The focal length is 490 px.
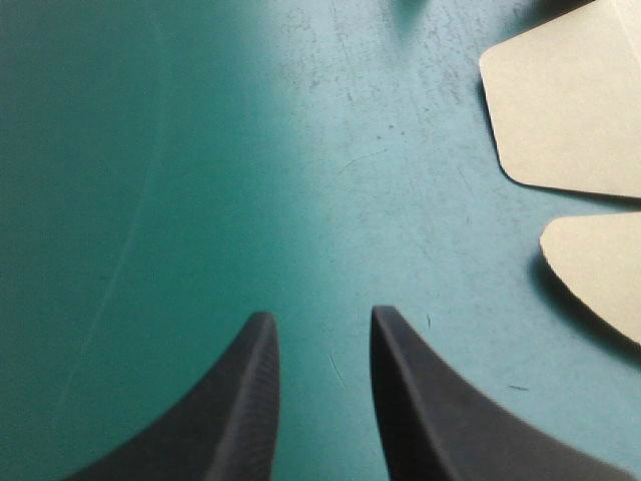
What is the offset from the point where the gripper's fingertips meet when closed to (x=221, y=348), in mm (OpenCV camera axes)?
(-53, 40, 149)

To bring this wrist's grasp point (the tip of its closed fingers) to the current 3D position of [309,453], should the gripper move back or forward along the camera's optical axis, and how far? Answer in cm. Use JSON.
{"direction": "forward", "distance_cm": 11.3}

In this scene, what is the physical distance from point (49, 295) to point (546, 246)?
293mm

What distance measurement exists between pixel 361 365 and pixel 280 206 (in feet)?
0.380

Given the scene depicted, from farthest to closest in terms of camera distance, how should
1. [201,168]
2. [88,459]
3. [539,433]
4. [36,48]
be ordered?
[36,48], [201,168], [88,459], [539,433]

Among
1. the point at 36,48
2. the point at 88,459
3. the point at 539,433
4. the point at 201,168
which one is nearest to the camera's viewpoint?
the point at 539,433

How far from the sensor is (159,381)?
0.861 feet

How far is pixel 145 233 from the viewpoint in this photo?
1.057 feet

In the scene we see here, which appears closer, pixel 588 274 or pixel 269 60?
pixel 588 274

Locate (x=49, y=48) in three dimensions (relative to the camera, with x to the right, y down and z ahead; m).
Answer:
(-0.251, -0.157, 0.471)

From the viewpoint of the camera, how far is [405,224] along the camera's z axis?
0.301 meters

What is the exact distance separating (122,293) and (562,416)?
242 mm

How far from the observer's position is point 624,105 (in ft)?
1.099

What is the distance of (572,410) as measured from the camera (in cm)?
22.9

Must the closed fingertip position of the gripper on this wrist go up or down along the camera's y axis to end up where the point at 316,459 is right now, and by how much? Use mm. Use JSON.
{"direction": "down", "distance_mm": 81}

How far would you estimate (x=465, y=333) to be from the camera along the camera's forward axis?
0.257 metres

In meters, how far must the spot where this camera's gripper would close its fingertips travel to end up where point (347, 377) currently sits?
0.141

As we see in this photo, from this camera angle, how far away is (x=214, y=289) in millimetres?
291

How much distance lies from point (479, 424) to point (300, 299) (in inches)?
8.39

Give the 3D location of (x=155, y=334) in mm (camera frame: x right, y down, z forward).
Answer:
(-90, 66, 279)

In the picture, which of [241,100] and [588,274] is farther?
[241,100]

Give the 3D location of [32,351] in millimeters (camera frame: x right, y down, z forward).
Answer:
(-160, 76, 282)

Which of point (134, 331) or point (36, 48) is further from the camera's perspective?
point (36, 48)

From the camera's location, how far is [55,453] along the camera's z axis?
0.812ft

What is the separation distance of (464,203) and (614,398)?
0.127 m

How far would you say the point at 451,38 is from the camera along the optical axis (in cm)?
40.5

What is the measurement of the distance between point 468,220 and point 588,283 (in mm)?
70
